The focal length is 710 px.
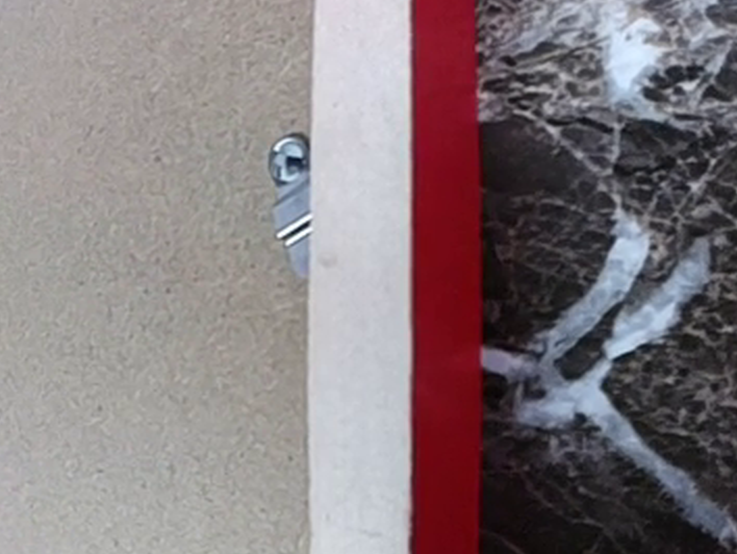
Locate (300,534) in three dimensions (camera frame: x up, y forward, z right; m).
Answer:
(-0.039, 0.104, -0.010)

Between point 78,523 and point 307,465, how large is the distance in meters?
0.064

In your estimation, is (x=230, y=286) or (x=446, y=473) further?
(x=230, y=286)

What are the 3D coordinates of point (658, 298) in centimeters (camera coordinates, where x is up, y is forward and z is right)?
(-0.3, 8.7, 3.8)

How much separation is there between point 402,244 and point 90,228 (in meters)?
0.078

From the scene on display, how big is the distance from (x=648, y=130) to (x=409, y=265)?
38mm

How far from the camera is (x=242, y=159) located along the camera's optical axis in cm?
11.3

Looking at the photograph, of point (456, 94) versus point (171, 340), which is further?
point (171, 340)

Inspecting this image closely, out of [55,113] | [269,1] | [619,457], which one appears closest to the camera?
[619,457]

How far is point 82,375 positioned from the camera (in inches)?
5.31

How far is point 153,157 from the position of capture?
126 mm

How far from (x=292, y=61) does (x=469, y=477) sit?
0.068 meters

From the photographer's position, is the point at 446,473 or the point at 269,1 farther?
the point at 269,1

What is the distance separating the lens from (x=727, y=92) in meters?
0.083

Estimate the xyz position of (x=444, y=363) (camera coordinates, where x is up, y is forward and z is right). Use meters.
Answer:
(-0.011, 0.090, 0.010)

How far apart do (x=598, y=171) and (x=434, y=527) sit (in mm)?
52

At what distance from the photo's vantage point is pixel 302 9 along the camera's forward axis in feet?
0.358

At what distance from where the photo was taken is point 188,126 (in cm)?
12.1

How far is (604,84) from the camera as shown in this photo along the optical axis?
93mm

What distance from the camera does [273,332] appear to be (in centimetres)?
10.9

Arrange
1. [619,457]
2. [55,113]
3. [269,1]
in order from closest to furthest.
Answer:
[619,457] → [269,1] → [55,113]

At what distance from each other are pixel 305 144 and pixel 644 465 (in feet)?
0.214

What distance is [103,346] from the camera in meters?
0.131
